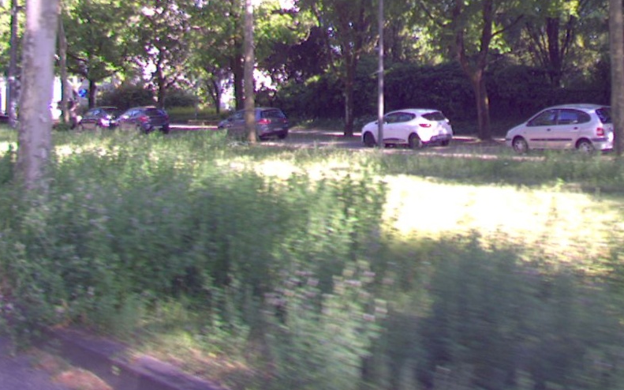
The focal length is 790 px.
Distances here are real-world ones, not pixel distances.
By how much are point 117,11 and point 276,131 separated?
55.8 feet

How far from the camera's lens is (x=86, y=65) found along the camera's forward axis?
56.5 metres

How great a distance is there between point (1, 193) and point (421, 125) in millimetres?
21634

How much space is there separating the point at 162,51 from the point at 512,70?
22.3 metres

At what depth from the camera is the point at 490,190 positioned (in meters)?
12.5

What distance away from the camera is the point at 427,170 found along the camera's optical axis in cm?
1573

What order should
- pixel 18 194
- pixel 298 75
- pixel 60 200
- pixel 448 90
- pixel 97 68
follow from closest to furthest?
pixel 18 194
pixel 60 200
pixel 448 90
pixel 97 68
pixel 298 75

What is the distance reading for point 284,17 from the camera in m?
48.9

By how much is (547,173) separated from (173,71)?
1536 inches

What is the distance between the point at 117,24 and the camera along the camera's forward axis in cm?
4917

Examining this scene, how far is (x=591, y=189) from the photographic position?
12.3 meters

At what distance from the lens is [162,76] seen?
5300 cm

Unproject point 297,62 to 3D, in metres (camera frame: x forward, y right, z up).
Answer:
(56.97, -0.94, 9.19)

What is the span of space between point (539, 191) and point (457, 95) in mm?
28813

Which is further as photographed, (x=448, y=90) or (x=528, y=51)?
(x=528, y=51)

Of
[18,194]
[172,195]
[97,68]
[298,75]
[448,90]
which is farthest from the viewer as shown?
[298,75]

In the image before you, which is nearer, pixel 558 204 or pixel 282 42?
pixel 558 204

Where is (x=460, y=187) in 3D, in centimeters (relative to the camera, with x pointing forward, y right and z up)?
(1280, 244, 9)

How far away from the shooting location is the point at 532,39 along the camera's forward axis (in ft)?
146

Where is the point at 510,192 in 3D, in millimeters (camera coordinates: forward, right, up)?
(12010, 3068, 9)

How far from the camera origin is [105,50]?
193ft

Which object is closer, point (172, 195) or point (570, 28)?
point (172, 195)

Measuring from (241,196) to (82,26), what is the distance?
171 ft
